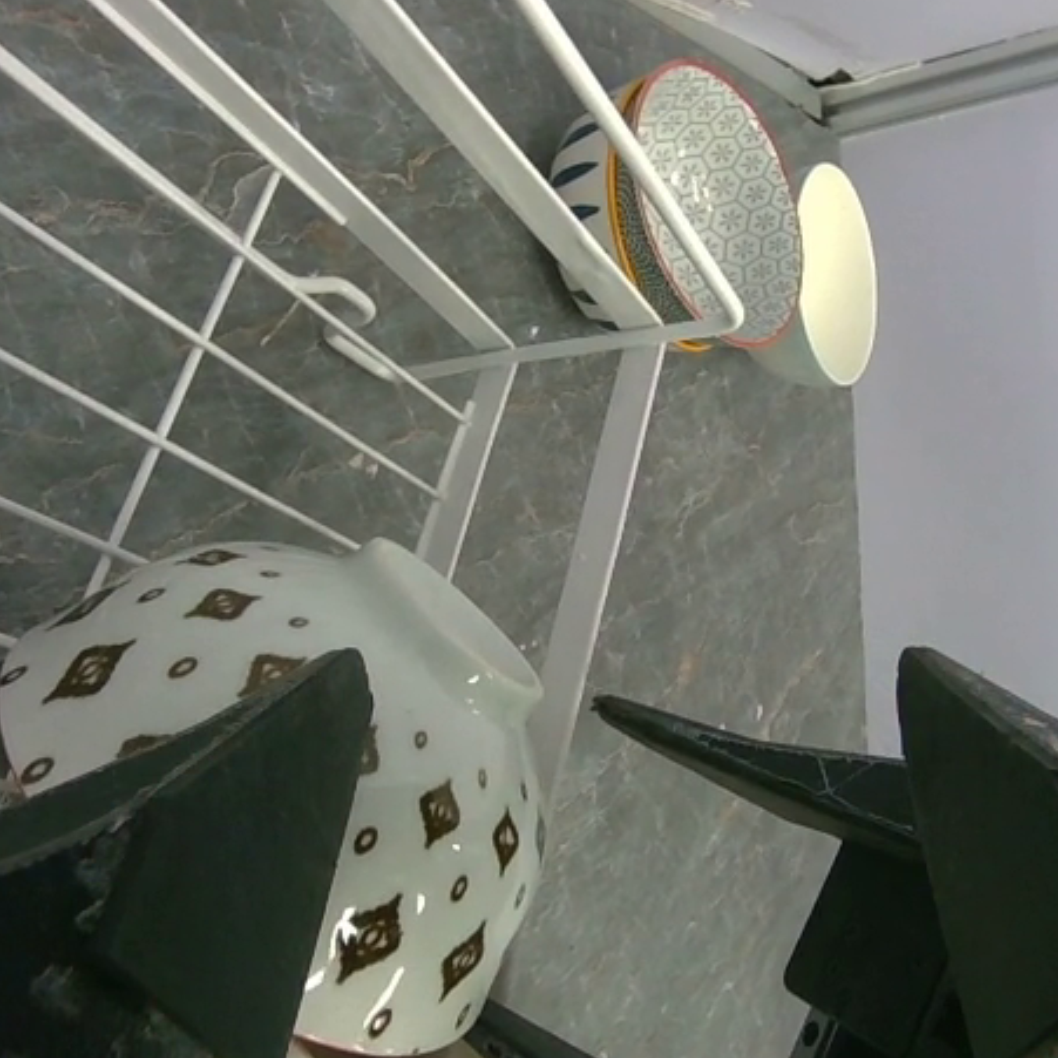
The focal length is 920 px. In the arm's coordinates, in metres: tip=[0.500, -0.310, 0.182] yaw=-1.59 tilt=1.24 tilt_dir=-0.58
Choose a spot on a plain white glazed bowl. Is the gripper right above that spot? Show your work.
Plain white glazed bowl: at (848, 273)
Where the gripper would land: (441, 652)
Offset right in the picture ≈ 0.379 m
Offset up in the picture ≈ 0.194 m
Picture right, in the arm's axes = (cos(yaw), sin(yaw)) = (cos(-1.59), sin(-1.59)) = (-0.019, -1.000)
Picture up, in the arm's axes = (-sin(yaw), cos(yaw)) = (1.000, -0.019)
Move = offset right * picture right + offset up * picture up = 0.379 * (-0.019, -1.000) + 0.194 * (1.000, -0.019) = (0.187, -0.383) m
Goal = tip + move = (0.500, -0.310) + (0.187, -0.383) = (0.687, -0.693) m
Distance to move = sqrt(0.187^2 + (-0.383)^2) = 0.426 m
Lined up (within 0.02 m)? 0.426 >= 0.02, so no
